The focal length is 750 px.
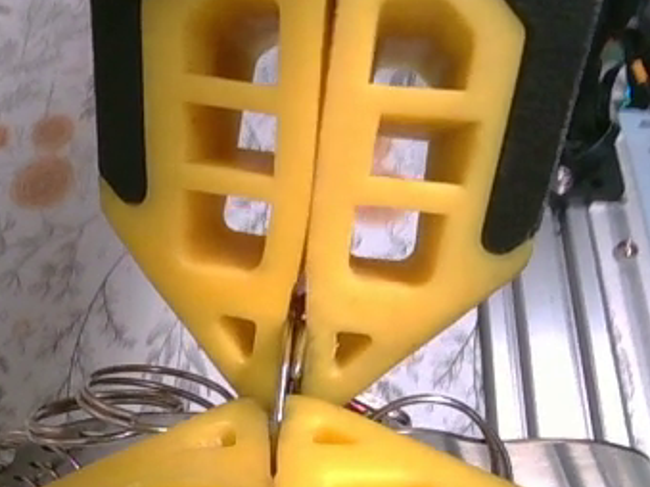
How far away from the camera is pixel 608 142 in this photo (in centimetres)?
43.0

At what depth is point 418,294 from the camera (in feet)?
0.299

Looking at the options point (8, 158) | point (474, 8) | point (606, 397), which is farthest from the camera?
point (8, 158)

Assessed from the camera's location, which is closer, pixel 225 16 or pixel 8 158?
pixel 225 16

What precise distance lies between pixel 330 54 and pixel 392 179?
16 mm

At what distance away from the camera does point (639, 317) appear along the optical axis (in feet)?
1.297

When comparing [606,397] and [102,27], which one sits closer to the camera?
[102,27]

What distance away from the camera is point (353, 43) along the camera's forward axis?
0.078 meters

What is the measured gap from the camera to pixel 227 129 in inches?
3.64

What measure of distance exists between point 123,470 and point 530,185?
5.2 cm

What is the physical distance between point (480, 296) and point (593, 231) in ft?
1.164

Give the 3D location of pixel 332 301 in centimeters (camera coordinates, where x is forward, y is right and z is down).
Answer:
(9.2, 0.1, 0.7)

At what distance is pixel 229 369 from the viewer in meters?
0.098

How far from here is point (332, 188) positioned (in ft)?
0.282

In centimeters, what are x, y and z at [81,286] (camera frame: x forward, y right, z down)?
(40.8, -13.5, 2.4)

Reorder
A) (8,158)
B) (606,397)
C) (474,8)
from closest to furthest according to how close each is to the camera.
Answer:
(474,8) → (606,397) → (8,158)

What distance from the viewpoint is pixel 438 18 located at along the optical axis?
80 millimetres

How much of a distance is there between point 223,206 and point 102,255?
33.6 centimetres

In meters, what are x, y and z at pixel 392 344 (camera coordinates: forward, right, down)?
(0.095, 0.008, 0.012)

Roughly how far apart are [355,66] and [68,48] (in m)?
0.480

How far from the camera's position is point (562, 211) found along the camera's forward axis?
0.431 m

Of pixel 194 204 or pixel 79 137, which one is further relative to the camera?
pixel 79 137
